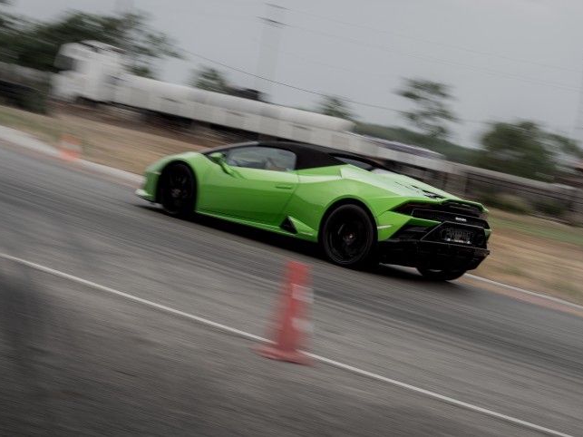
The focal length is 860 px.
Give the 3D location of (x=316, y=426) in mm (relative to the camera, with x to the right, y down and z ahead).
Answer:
(132, 1076, 4452)

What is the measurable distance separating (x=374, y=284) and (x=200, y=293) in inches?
105

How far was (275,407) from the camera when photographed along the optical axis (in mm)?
4649

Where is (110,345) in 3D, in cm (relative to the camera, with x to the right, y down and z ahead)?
(-109, 77, 524)

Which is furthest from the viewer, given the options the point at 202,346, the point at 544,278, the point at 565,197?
the point at 565,197

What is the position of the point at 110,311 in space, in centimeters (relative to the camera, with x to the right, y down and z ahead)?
(-125, 64, 603)

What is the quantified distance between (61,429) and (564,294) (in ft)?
30.9

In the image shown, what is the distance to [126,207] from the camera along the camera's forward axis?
1177cm

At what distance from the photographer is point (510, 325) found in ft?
27.8

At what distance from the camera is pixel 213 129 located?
3845cm

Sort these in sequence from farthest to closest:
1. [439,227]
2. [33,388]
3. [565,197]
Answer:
[565,197] → [439,227] → [33,388]

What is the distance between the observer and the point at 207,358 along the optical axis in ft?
17.4

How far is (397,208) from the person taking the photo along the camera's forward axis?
9.51 meters

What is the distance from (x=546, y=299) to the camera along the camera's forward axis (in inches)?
444

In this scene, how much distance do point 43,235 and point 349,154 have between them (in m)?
3.95

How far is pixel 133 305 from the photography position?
6297mm

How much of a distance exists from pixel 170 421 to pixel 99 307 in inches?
80.5

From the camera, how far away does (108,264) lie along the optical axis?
7.61 m

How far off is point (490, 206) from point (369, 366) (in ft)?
88.3

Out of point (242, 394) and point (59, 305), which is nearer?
point (242, 394)

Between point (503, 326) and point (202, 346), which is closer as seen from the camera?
point (202, 346)

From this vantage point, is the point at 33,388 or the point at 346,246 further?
the point at 346,246

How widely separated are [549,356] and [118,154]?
17.3 meters
